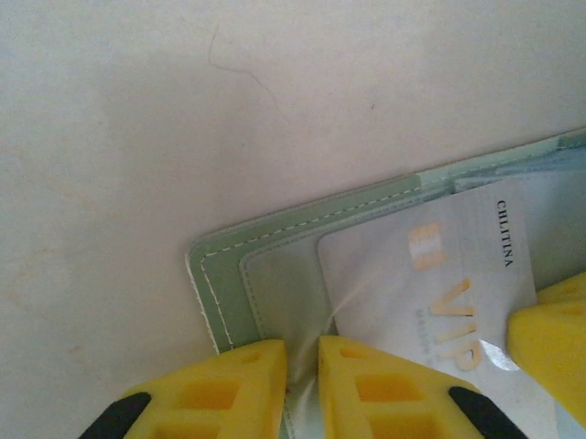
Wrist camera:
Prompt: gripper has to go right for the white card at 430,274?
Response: Yes.

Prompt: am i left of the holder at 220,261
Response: No.

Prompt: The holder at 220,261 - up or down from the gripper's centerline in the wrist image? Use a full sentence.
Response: For the jaws to point directly at the holder at 220,261, the camera frame direction is up.

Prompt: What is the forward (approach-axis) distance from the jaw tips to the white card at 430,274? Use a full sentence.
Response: The forward offset of the white card at 430,274 from the gripper's fingertips along the approach axis is 0.8 cm.

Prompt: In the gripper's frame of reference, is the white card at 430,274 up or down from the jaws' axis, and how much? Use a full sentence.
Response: The gripper-frame vertical offset from the gripper line to the white card at 430,274 comes out to 1.9 cm up.

